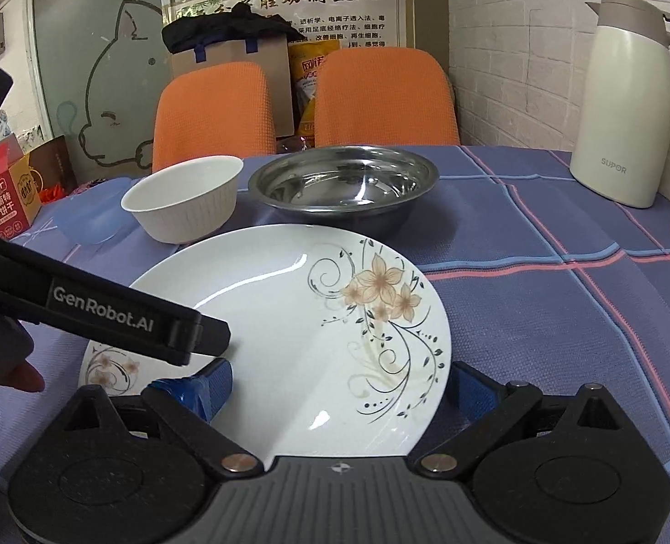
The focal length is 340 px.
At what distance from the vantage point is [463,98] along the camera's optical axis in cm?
102.1

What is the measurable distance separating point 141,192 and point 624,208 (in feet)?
1.68

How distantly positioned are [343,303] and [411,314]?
4.2 cm

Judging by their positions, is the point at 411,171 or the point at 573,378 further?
the point at 411,171

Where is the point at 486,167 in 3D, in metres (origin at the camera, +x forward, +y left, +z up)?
(0.364, -0.180, 0.126)

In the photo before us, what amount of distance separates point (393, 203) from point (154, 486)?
188mm

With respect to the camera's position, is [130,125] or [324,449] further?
[130,125]

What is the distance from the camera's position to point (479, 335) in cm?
16.8

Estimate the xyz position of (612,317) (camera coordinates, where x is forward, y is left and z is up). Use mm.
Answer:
(162, -177, -28)

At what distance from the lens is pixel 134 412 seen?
0.07 meters

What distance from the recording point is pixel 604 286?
185mm

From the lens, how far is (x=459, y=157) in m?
0.39

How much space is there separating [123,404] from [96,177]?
5.994 ft

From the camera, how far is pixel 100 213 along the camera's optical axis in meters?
0.27

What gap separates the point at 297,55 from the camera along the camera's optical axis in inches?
40.53

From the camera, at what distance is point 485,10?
0.69 m

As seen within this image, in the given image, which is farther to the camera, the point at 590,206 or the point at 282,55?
the point at 282,55
